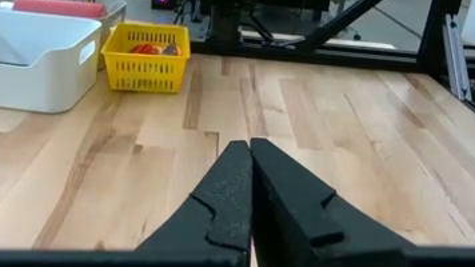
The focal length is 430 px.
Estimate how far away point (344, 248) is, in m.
0.057
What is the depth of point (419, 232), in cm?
36.1
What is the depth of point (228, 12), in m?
0.731
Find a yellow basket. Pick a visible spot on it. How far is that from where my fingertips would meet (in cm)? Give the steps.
Where the fingertips would meet: at (247, 157), depth ≈ 11.0 cm
Yellow basket: at (144, 72), depth ≈ 56.6 cm
Forward = object depth - fingertip depth = 56.6 - 11.0 = 45.6 cm
Right of the fingertips ≈ -9.1 cm
Down from the fingertips ≈ -3.1 cm
Total distance = √(forward² + right² + down²) = √(45.6² + (-9.1)² + (-3.1)²) = 46.6 cm
